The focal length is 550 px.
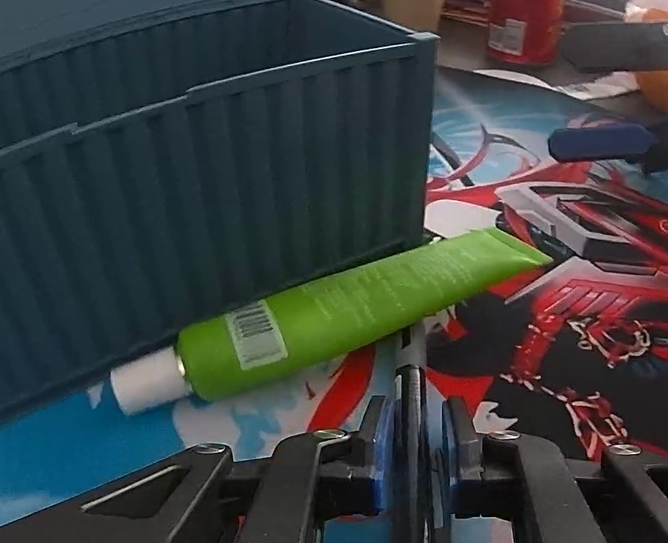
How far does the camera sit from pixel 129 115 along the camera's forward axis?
5.84 inches

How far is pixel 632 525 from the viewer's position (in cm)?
6.9

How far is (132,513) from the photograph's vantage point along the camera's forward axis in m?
0.081

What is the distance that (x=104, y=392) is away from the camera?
0.626 ft

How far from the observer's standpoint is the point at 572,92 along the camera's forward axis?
0.399 metres

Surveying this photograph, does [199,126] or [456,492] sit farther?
[199,126]

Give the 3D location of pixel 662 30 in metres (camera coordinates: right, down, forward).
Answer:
(0.112, -0.087, 0.155)

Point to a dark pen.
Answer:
(412,395)

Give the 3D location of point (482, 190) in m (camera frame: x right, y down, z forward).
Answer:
(0.078, -0.043, 0.284)

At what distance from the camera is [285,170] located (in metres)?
0.187

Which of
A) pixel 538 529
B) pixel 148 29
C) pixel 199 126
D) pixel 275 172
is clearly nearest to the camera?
pixel 538 529

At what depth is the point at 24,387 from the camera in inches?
6.96

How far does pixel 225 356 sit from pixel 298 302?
0.032 metres

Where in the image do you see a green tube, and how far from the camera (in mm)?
[347,302], 192 mm

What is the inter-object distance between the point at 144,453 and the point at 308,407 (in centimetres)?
5.9

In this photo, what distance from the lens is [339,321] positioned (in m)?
0.188

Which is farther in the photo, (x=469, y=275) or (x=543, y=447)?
(x=469, y=275)

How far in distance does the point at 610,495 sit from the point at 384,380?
0.376ft

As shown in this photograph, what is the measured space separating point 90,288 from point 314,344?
78 millimetres

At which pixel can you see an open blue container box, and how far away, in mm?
(141, 179), 162 mm
